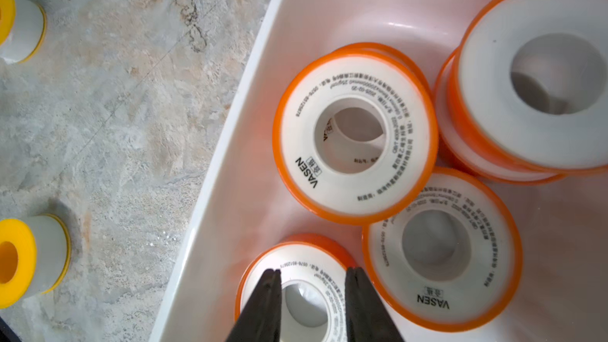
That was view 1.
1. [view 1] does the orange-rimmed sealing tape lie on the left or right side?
right
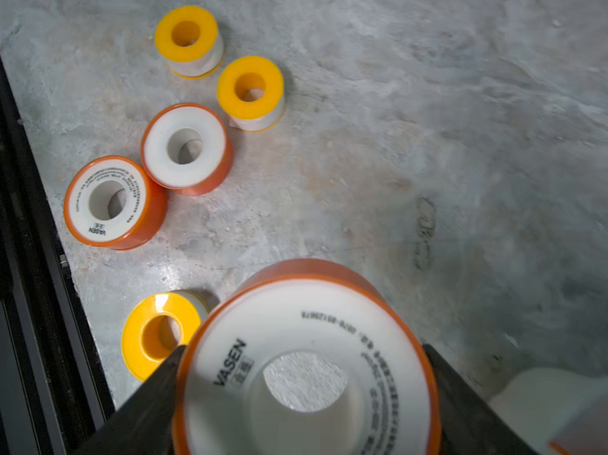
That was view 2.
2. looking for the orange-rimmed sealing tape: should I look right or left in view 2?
left
